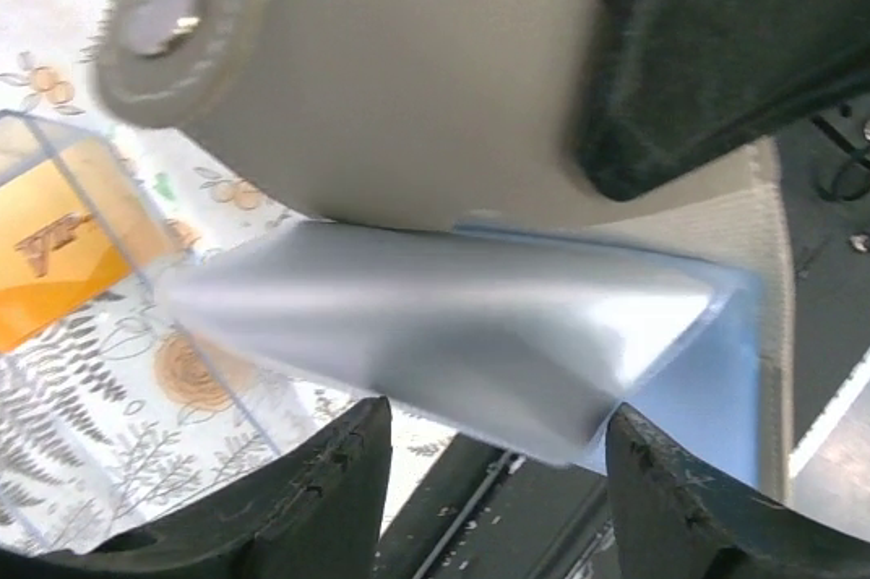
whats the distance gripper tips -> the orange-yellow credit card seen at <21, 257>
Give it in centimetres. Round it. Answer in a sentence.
From the end effector fingertips to the orange-yellow credit card seen at <21, 257> it is 24 cm.
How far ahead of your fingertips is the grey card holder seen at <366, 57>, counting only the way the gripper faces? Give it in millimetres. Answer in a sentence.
The along-axis distance from the fingertips to the grey card holder seen at <366, 57> works out to 19 mm.
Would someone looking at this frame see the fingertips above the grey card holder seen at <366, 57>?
No.
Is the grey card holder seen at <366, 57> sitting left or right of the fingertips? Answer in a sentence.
The grey card holder seen at <366, 57> lies to the gripper's left.
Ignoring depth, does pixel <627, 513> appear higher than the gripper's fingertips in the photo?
No.
